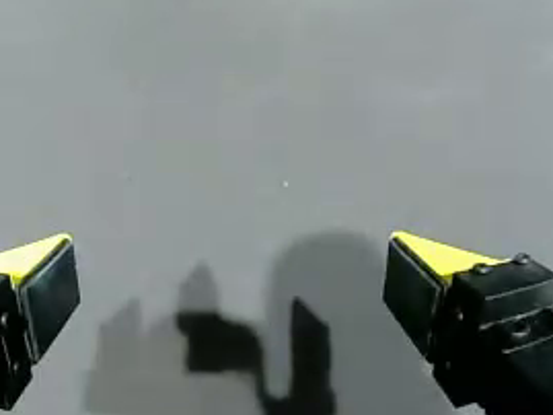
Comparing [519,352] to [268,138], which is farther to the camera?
[268,138]

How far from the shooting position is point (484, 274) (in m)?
0.085

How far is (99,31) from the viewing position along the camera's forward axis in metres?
0.285

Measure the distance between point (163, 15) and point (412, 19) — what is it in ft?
0.626

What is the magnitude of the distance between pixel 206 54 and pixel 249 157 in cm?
8.2

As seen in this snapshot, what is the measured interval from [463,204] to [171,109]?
0.200m

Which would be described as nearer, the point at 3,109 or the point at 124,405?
the point at 124,405

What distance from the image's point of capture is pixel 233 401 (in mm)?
232

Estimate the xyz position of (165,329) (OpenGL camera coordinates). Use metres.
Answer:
(-0.061, -0.073, -0.240)

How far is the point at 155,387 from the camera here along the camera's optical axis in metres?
0.232

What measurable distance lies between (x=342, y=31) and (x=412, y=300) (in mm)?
241

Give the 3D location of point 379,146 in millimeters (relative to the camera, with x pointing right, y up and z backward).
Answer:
(66, 37, -273)

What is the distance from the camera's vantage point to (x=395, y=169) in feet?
0.886

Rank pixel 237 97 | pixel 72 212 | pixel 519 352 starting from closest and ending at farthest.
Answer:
pixel 519 352 < pixel 72 212 < pixel 237 97

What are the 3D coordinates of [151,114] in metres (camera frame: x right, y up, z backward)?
(-0.082, 0.060, -0.272)

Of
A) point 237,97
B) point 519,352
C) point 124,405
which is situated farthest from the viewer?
point 237,97

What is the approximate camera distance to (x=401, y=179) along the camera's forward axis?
26.9 centimetres

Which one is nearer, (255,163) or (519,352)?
(519,352)

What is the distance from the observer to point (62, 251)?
106 millimetres

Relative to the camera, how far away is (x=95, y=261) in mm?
247

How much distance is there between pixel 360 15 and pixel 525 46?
0.145 metres

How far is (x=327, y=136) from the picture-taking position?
10.77 inches

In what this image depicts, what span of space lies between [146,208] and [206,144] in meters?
0.055
